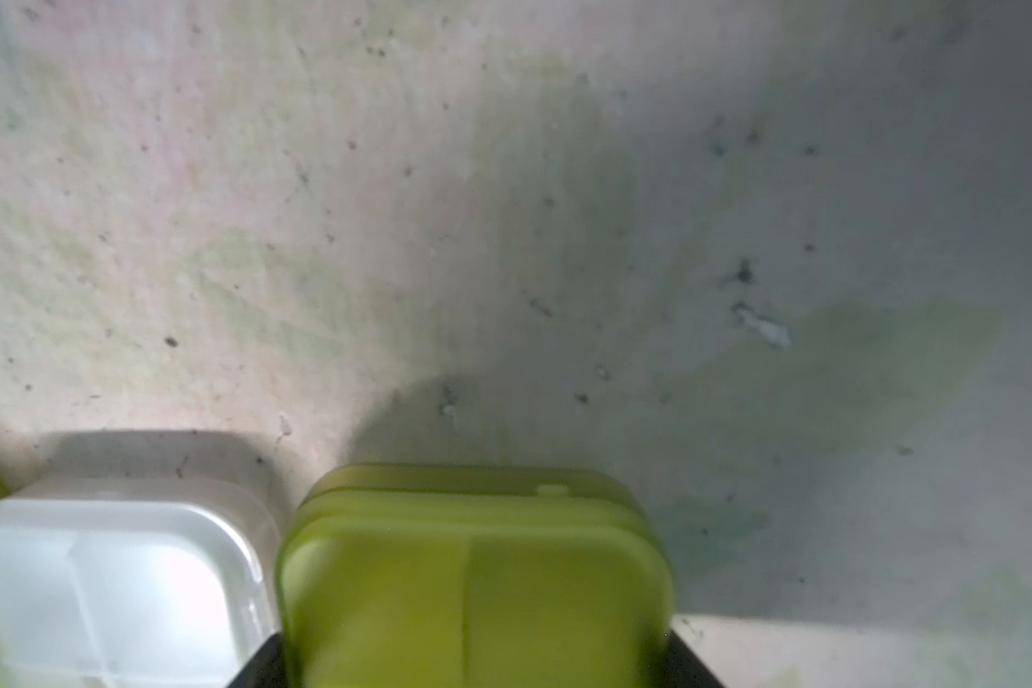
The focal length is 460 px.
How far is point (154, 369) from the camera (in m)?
0.10
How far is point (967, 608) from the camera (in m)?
0.10
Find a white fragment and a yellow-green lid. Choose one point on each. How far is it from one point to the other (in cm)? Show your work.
White fragment: at (775, 332), depth ≈ 8.3 cm
Yellow-green lid: at (518, 653), depth ≈ 8.2 cm
Gap across the image ≈ 7.0 cm
Depth gap = 8.3 − 8.2 = 0.1 cm
Distance = √(gap across the image² + depth gap²) = √(7.0² + 0.1²) = 7.0 cm
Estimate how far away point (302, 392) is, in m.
0.10
